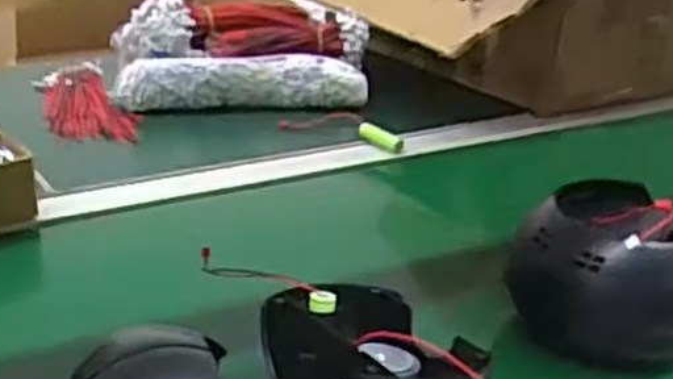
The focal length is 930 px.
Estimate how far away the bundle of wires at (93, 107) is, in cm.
99.3
